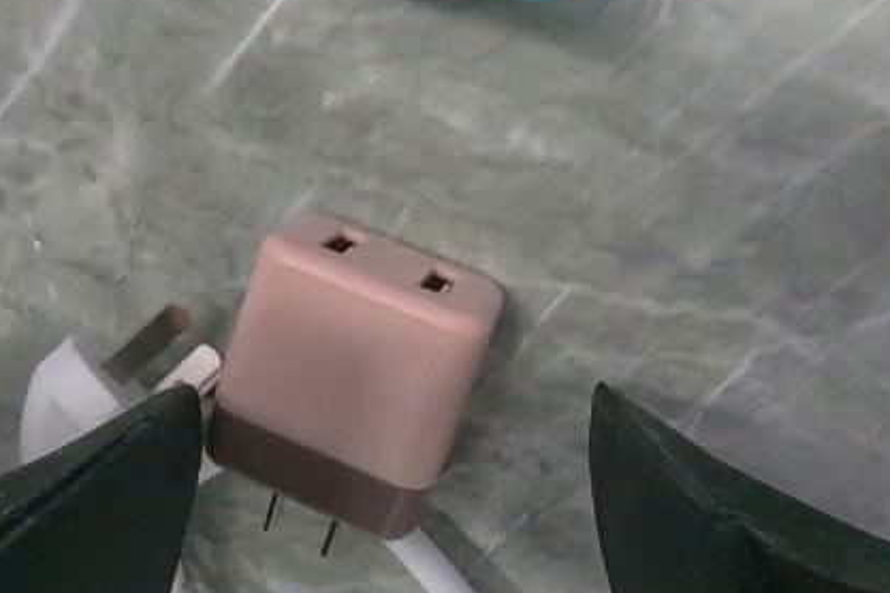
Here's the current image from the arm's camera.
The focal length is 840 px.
Prompt: tool tip to the brownish-pink adapter, distance please
No need to be exact.
Response: 19mm.

